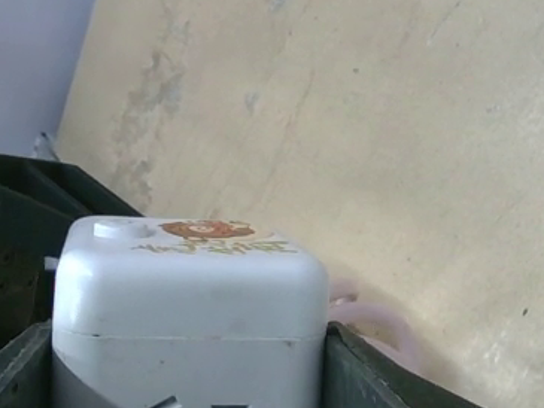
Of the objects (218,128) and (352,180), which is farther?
(218,128)

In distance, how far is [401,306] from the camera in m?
0.343

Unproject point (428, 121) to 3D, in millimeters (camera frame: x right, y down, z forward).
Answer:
(79, -42, 341)

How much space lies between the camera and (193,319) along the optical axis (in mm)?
127

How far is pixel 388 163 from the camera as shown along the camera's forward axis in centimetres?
35.8

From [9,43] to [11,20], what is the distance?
2.6 centimetres

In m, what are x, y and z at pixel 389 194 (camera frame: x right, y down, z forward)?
(0.062, -0.005, 0.356)

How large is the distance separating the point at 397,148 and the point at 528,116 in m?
0.073

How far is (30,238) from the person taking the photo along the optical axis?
6.88 inches

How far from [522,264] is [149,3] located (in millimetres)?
428

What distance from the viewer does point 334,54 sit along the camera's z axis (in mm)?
398

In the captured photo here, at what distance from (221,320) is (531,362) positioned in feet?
0.672

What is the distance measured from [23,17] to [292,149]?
0.422 m

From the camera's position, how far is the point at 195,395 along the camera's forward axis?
12.8 centimetres

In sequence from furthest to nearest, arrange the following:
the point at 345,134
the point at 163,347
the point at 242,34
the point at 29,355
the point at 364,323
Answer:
the point at 242,34 > the point at 345,134 > the point at 364,323 > the point at 163,347 > the point at 29,355

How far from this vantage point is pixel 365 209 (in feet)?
1.205

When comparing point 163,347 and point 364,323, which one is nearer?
point 163,347

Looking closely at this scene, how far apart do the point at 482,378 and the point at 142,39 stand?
1.415ft

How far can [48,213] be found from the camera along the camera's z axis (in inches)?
6.91

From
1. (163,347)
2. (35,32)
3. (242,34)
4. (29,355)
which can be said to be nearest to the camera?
(29,355)

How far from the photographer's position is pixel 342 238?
0.378m

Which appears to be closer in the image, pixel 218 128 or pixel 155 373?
pixel 155 373

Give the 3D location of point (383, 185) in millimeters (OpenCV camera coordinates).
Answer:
(59, -10, 359)
